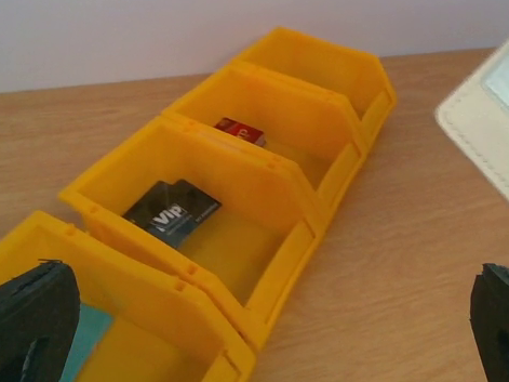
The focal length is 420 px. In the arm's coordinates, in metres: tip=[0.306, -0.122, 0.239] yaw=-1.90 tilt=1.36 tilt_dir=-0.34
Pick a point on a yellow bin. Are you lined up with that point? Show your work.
Yellow bin: at (169, 347)
Going straight down, the gripper lands: below the image
Gap right in the image: about -0.057 m
Gap up in the image: about 0.092 m
Image right, in the arm's axes = (cos(yaw), sin(yaw)) = (cos(-1.90), sin(-1.90)) = (-0.323, -0.946)
Image up, in the arm's axes = (-sin(yaw), cos(yaw)) = (0.946, -0.323)
Move = gap right * image right + gap up * image up = -0.057 * (-0.323, -0.946) + 0.092 * (0.946, -0.323) = (0.105, 0.024) m
New position = tip + move = (0.306, -0.122) + (0.105, 0.024) = (0.411, -0.098) m
Length of the move = sqrt(0.105^2 + 0.024^2) = 0.108 m
Lined up (within 0.02 m)? 0.108 >= 0.02, so no
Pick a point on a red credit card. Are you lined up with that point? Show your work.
Red credit card: at (233, 124)
Going straight down, the gripper lands: below the image
Gap right in the image: about -0.033 m
Gap up in the image: about 0.337 m
Image right, in the arm's axes = (cos(yaw), sin(yaw)) = (cos(-1.90), sin(-1.90)) = (-0.323, -0.946)
Image up, in the arm's axes = (-sin(yaw), cos(yaw)) = (0.946, -0.323)
Move = gap right * image right + gap up * image up = -0.033 * (-0.323, -0.946) + 0.337 * (0.946, -0.323) = (0.329, -0.078) m
New position = tip + move = (0.306, -0.122) + (0.329, -0.078) = (0.635, -0.200) m
Length of the move = sqrt(0.329^2 + (-0.078)^2) = 0.338 m
Lined up (within 0.02 m)? 0.338 >= 0.02, so no
